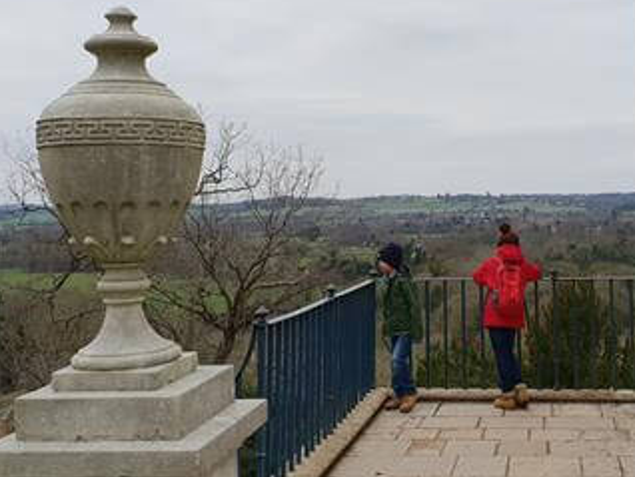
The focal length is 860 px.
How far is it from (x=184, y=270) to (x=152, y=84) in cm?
2361

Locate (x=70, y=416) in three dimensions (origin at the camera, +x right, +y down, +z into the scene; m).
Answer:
(-0.82, 0.60, 3.10)

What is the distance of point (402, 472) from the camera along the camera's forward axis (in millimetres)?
6369

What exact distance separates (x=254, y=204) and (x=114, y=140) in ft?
76.9

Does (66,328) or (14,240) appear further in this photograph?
(14,240)

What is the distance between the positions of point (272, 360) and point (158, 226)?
2784 mm

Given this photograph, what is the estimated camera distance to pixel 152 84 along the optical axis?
3.17 m

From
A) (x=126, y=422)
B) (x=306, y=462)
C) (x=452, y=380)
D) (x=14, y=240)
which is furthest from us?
(x=14, y=240)

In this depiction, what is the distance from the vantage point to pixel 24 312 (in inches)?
1023

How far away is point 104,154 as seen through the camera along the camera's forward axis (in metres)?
2.99

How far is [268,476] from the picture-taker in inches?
225

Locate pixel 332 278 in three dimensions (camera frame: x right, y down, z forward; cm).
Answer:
(51, 124, 2744)

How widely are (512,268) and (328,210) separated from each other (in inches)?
860

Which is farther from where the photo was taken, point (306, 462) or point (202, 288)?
point (202, 288)

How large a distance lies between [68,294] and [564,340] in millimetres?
17817

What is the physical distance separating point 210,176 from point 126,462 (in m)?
21.6

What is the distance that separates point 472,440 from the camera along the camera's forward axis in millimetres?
7160

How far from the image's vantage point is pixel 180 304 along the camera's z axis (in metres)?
22.9

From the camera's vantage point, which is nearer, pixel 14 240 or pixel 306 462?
pixel 306 462

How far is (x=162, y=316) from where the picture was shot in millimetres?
25240

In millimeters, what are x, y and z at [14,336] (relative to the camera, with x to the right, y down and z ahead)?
(-8322, 2682, 25508)

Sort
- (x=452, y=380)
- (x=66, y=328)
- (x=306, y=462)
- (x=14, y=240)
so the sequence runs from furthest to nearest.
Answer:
(x=14, y=240) → (x=66, y=328) → (x=452, y=380) → (x=306, y=462)

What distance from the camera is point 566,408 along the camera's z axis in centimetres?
815
